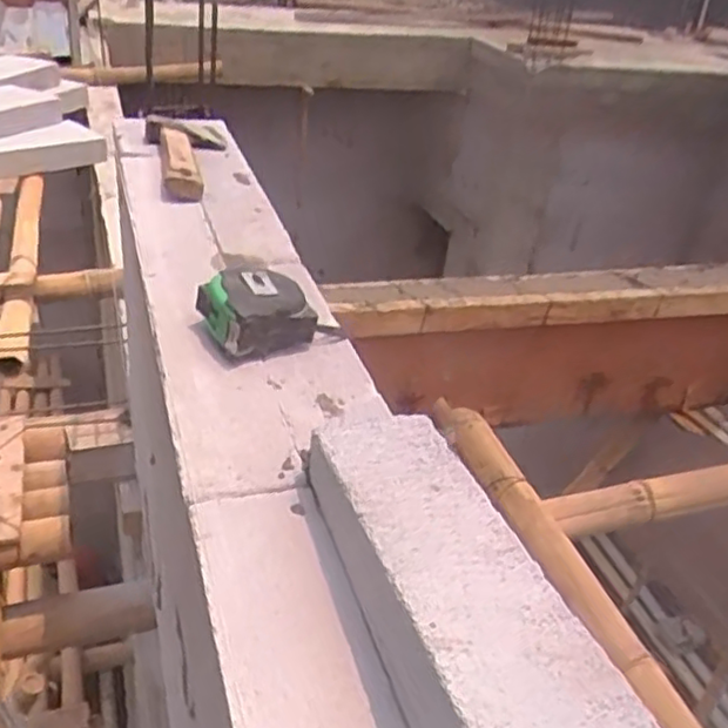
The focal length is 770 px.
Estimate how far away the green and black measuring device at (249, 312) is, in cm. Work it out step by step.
Edge pixels: (198, 312), (315, 312)
Real size ≈ 9.1 cm
Size in the image = 315 - 198 = 117 px
Depth = focal length × real size / size in the image = 770 × 9.1 / 117 = 59.9 cm
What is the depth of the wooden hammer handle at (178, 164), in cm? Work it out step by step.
Edge pixels: (176, 128), (184, 202)
Real size ≈ 8.5 cm
Size in the image = √((184 - 176)² + (202 - 128)²) = 74 px
Depth = focal length × real size / size in the image = 770 × 8.5 / 74 = 88.4 cm
